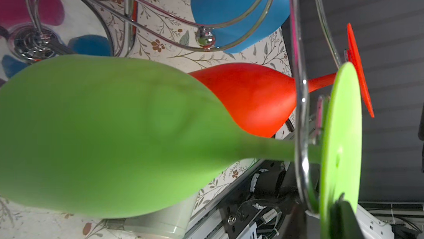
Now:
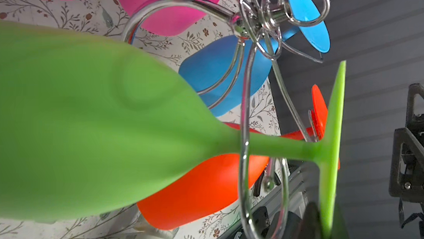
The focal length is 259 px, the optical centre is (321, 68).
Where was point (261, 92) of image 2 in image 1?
[273, 38]
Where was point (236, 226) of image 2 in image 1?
[253, 168]
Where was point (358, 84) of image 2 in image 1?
[375, 33]
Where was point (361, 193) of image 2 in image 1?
[373, 141]
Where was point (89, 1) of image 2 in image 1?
out of view
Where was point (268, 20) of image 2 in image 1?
out of view
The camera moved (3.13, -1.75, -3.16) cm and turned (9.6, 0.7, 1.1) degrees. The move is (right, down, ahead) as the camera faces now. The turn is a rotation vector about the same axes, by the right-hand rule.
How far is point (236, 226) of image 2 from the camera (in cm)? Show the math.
Same point in image 1: (253, 168)
Lens distortion: small, but non-square pixels can throw off triangulation
Depth by eye ≈ 52.5 cm
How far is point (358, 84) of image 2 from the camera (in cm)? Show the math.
Same point in image 1: (375, 33)
Lens distortion: small
Corrected for the turn = (375, 33) rotated by (-9.6, -0.7, -1.1) degrees = (371, 76)
Shift in x = 371 - 358 = 13 px
Pixels from centre = 371 - 321 = 50 px
Depth = (focal length * move right - pixels from centre * move ahead) / shift = (259 * 3.13 - 50 * (-3.16)) / 13 = (810.67 - (-158)) / 13 = 968.67 / 13 = 74.5 cm
